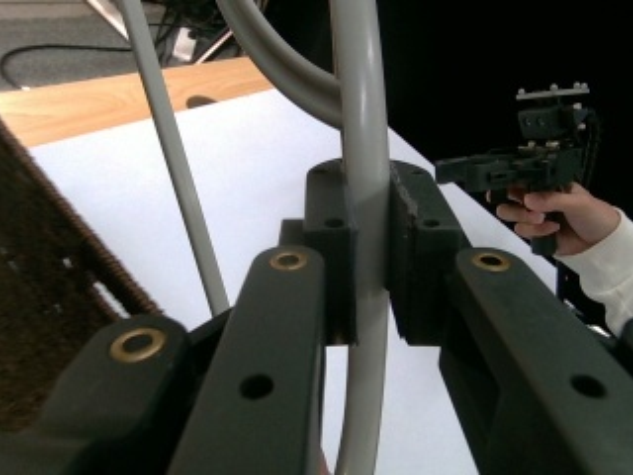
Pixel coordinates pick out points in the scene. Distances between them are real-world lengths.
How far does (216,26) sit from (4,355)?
188.7 cm

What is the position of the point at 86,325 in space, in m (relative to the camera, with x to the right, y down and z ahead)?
(-0.149, 0.057, 0.286)

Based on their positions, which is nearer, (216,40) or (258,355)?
(258,355)

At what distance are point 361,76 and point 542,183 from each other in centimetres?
35.0

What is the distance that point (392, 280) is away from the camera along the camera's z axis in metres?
0.096

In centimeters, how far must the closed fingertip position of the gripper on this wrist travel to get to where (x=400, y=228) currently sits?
2.0

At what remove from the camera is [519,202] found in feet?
1.460

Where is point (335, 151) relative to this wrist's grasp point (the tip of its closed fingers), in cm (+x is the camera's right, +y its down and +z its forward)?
(1.6, -11.6, 49.6)

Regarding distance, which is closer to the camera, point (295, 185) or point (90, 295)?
point (90, 295)

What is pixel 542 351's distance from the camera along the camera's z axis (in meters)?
0.053

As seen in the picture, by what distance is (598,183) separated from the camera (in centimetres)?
109.0

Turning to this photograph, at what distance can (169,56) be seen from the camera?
1724 millimetres

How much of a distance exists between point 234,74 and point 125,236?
373 mm

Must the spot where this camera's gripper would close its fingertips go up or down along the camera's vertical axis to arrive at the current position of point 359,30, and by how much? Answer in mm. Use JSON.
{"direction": "up", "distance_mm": 38}

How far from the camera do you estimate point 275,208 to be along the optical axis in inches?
18.88

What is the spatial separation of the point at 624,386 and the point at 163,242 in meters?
0.384

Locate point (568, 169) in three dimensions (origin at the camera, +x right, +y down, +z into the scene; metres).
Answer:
(0.236, -0.064, 0.387)

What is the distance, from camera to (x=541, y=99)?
0.420m

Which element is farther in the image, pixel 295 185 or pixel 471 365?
pixel 295 185

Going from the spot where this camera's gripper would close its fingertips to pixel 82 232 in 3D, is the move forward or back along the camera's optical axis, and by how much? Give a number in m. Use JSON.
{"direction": "forward", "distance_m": 0.128}

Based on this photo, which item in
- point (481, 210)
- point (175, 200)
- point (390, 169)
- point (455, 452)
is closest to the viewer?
point (390, 169)

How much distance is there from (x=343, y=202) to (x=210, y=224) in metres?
0.352

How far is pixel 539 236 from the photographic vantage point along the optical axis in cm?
45.9

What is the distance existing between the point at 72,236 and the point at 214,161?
25.8 cm

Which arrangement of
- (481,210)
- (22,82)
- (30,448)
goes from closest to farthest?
1. (30,448)
2. (481,210)
3. (22,82)

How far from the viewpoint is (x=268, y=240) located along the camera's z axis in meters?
0.444

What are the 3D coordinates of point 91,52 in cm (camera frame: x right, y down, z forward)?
(-78.7, -65.1, 154.6)
